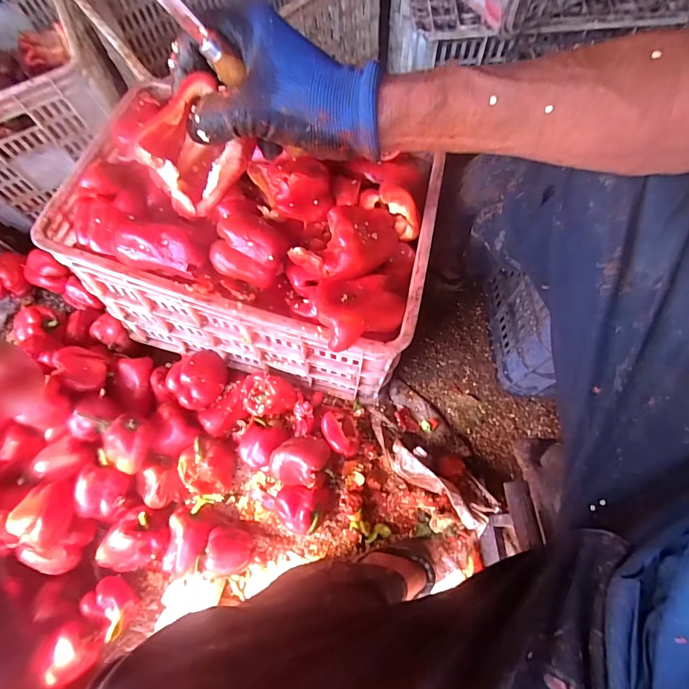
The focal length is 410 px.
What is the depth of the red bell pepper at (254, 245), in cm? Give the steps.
Edges: (216, 229), (285, 256)
True size ≈ 9.1 cm
Apparent size = √((285 - 216)² + (256 - 229)²) = 74 px
Distance = focal length · true size / apparent size = 410 · 9.1 / 74 = 50.4 cm
